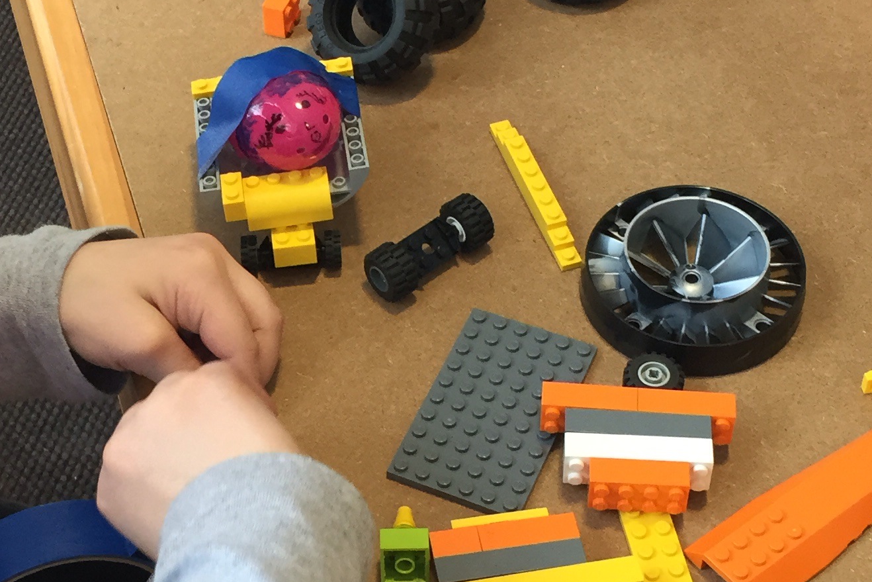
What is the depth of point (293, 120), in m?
0.727
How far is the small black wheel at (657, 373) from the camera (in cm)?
66.1
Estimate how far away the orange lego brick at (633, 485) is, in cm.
61.7
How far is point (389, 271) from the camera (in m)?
0.710
